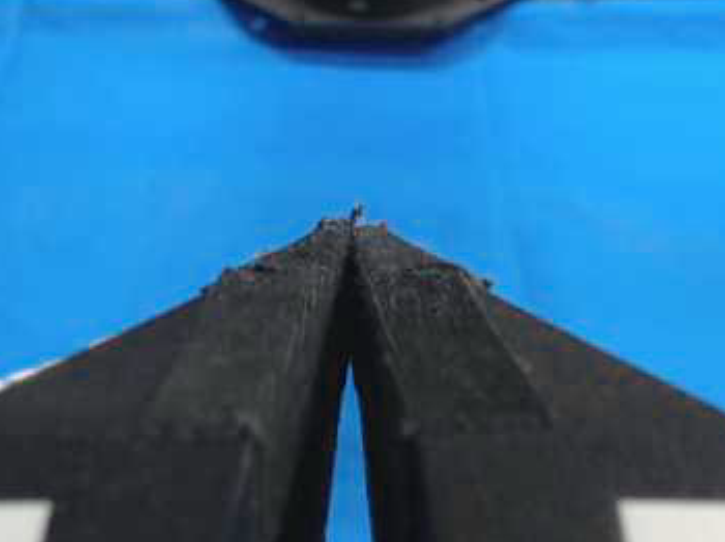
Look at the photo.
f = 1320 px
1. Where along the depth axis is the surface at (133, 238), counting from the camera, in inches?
24 in
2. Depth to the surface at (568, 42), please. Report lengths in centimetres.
78 cm
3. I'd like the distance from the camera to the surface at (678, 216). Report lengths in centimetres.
64 cm
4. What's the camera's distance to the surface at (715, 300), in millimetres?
130 mm
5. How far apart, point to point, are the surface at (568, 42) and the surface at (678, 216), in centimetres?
18 cm
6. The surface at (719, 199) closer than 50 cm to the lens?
no
